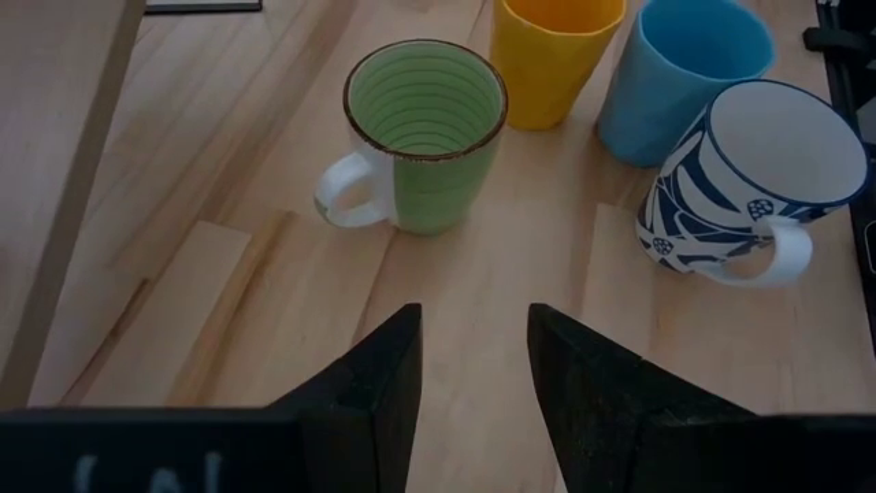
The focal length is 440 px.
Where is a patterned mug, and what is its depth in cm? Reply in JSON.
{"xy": [764, 169], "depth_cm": 25.4}
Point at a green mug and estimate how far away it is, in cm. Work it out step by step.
Location: (424, 89)
Edge pixels: (392, 222), (441, 41)
Span in pixels = sqrt((441 - 392)**2 + (222 - 41)**2) = 188 px
Real span ~ 11.0 cm
Depth = focal length * real span / span in pixels = 440 * 11.0 / 188 = 25.7 cm
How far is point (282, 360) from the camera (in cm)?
27.1
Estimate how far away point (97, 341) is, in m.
0.268
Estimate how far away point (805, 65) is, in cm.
42.4
